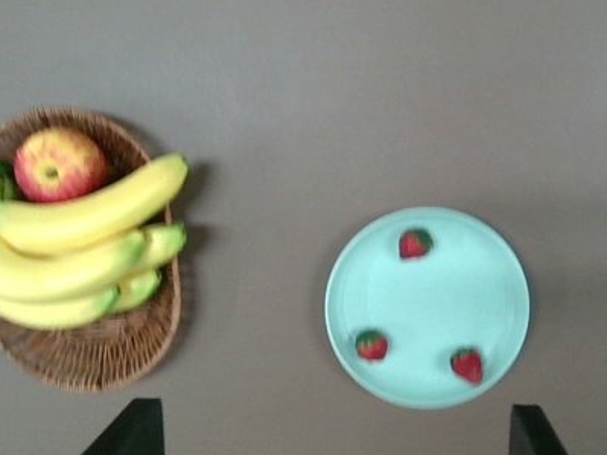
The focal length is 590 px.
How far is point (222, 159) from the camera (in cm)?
58.5
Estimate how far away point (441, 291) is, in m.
0.592
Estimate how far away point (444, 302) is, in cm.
59.4
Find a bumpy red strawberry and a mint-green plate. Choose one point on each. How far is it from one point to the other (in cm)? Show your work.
Bumpy red strawberry: at (416, 239), depth ~ 55.9 cm
Mint-green plate: at (446, 300), depth ~ 59.3 cm
Difference across the image ~ 7.1 cm
Depth difference = 59.3 - 55.9 = 3.4 cm
Distance = sqrt(difference across the image**2 + depth difference**2) = sqrt(7.1**2 + 3.4**2) = 7.9 cm
